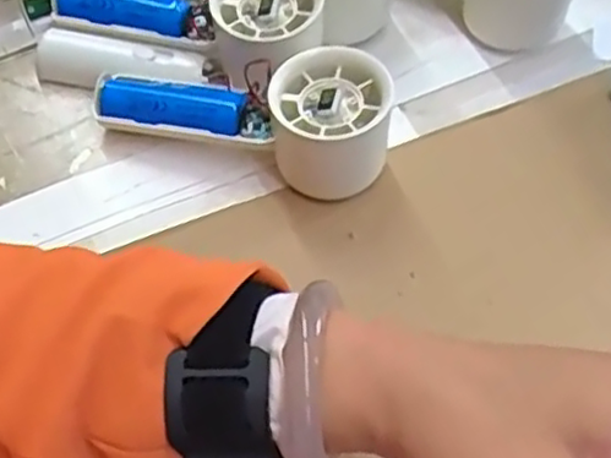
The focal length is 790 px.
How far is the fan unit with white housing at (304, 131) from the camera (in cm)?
39.9
